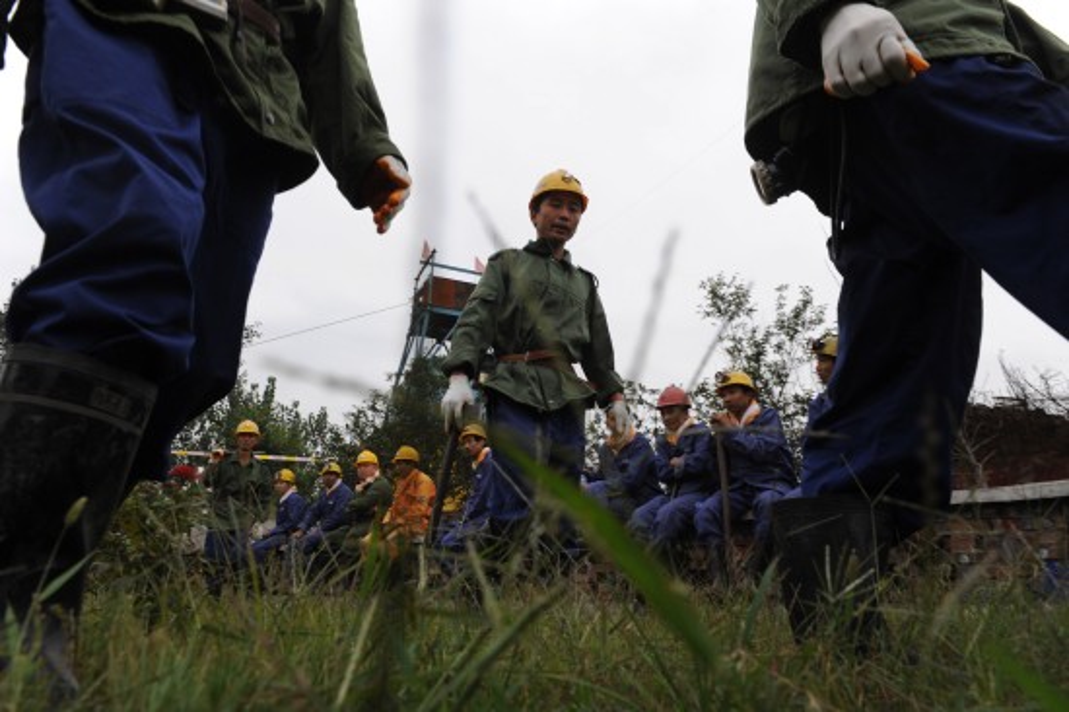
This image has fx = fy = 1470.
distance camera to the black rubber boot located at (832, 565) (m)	3.50
